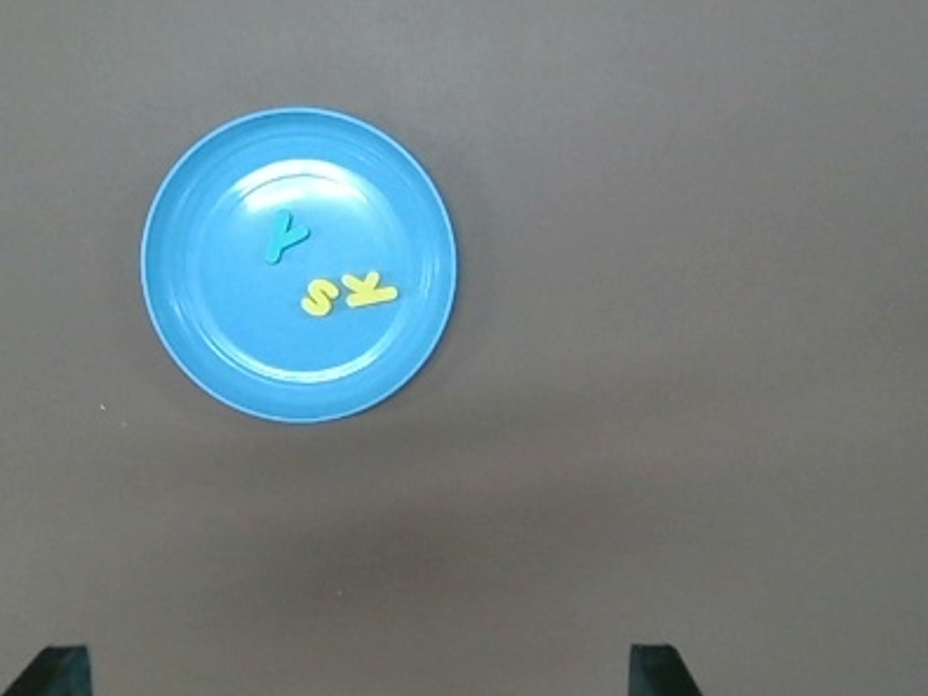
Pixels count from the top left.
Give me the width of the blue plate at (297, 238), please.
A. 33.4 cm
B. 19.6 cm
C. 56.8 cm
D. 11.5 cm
B.
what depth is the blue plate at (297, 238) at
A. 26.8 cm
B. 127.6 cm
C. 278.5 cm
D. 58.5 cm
D.
